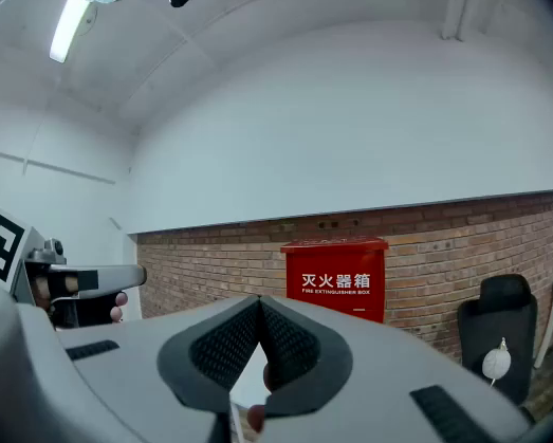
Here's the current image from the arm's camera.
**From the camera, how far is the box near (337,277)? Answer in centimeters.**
50.1 cm

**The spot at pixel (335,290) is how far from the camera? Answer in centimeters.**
50.0 cm

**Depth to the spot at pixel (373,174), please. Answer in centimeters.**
72.4 cm

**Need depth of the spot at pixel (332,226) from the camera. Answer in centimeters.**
91.4 cm

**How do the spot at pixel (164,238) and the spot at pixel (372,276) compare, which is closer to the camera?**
The spot at pixel (372,276)

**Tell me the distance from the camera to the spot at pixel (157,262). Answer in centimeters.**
152.7 cm

